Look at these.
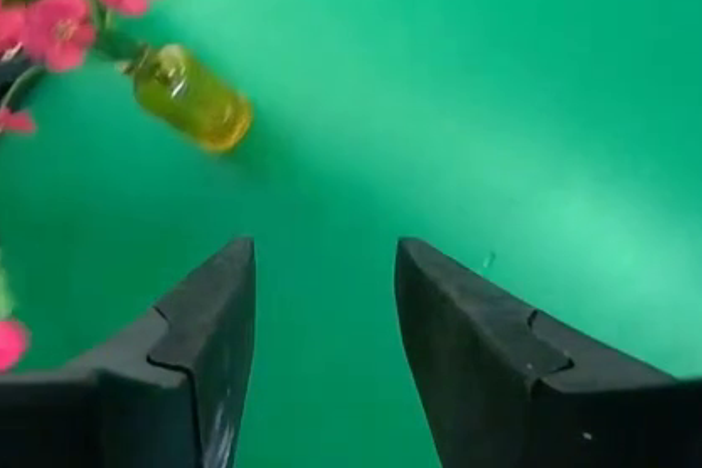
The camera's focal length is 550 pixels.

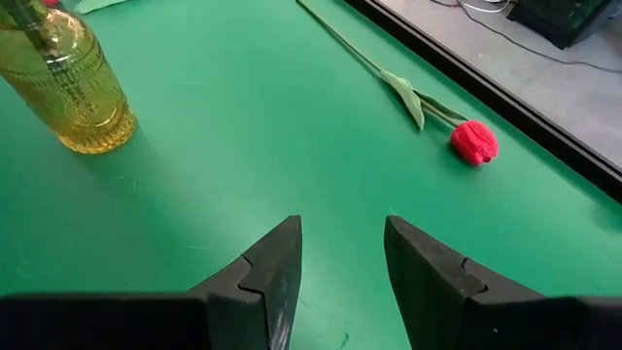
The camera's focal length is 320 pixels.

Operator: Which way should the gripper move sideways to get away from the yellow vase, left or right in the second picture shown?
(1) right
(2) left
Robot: 1
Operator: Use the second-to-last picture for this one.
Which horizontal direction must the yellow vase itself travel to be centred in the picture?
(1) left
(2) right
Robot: 2
